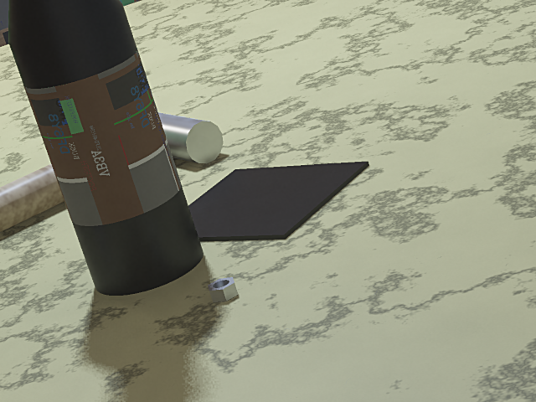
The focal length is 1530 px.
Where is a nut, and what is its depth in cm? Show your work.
Pixel: (223, 290)
Edges: (210, 294), (235, 286)
Size in the image = √((235 − 210)² + (294 − 286)²) = 26 px
True size ≈ 1.3 cm
Distance from the camera = focal length × true size ÷ size in the image = 1530 × 1.3 ÷ 26 = 76.5 cm
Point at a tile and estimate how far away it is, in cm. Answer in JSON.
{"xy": [268, 200], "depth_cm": 85.0}
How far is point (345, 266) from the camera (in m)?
0.74
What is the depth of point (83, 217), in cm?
77.6
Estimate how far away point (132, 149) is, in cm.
76.2
